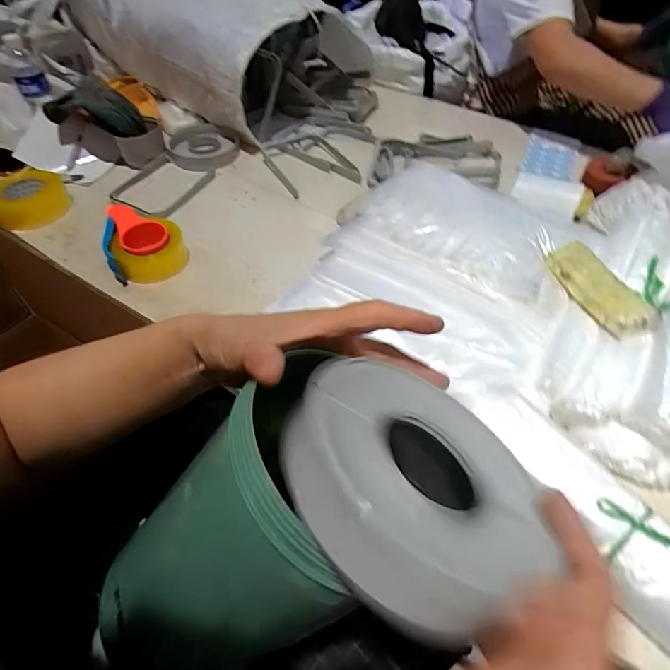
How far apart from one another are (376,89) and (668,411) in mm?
1072

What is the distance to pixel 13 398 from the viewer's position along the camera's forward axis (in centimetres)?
37.8

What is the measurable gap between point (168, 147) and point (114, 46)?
384mm

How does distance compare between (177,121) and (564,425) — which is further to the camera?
(177,121)

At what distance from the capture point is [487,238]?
71.5cm

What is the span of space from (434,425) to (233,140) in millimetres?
971

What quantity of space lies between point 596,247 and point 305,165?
60.3 centimetres

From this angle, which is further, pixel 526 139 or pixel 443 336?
pixel 526 139

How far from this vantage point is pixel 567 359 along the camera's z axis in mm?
607

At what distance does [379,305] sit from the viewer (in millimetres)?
310

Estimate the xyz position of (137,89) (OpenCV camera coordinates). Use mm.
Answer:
(-475, -590, 1103)

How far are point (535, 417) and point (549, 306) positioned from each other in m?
0.19

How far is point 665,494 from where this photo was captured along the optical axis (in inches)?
21.51

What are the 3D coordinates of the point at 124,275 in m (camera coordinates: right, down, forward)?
(-0.359, -0.101, 0.783)

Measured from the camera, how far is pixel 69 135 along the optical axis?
38.94 inches

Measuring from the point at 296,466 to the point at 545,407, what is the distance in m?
0.47

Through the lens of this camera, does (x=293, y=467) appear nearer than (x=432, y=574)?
No

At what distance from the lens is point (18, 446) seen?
1.231 feet

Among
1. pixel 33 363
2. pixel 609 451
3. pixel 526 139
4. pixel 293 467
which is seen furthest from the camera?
pixel 526 139

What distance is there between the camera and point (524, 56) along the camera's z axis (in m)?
1.13

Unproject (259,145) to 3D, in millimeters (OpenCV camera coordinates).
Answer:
(-171, -428, 1034)

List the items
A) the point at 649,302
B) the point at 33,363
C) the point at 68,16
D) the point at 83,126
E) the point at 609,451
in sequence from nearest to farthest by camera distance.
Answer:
the point at 33,363
the point at 609,451
the point at 649,302
the point at 83,126
the point at 68,16

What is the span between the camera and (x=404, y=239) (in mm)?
754
